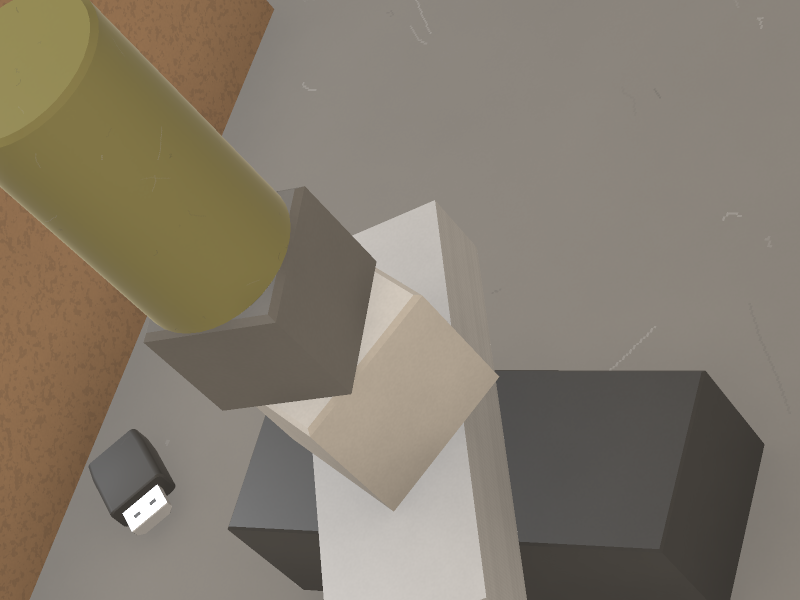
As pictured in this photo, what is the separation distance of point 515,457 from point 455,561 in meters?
0.047

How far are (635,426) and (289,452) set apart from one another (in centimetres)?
10.4

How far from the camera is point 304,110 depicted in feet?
2.399

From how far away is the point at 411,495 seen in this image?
1.762ft

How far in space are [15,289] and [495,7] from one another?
0.589 feet

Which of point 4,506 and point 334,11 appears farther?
point 334,11

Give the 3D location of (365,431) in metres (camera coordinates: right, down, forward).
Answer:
(-0.008, 0.031, 0.518)

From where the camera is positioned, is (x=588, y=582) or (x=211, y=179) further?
(x=588, y=582)

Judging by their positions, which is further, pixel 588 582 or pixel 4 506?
pixel 4 506

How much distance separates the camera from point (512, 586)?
1.735ft

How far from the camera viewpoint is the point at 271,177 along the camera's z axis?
0.722 metres

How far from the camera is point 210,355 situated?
49.8cm

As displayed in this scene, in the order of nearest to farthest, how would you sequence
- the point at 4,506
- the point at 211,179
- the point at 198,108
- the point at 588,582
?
the point at 211,179
the point at 588,582
the point at 4,506
the point at 198,108

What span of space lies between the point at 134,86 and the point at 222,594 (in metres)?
0.234

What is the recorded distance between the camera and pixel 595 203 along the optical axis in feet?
2.119

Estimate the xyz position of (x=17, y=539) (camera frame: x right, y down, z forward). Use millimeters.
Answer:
(-117, 73, 672)

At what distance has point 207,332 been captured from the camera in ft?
1.605

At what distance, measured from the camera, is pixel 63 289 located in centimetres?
68.5

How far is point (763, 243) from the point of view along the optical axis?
60.8 cm

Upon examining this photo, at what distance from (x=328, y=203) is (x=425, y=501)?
0.189 m

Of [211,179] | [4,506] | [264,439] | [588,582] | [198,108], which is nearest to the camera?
[211,179]

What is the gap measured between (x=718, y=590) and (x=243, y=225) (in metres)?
0.162

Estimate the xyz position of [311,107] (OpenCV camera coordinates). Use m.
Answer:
(-0.030, -0.064, 0.730)
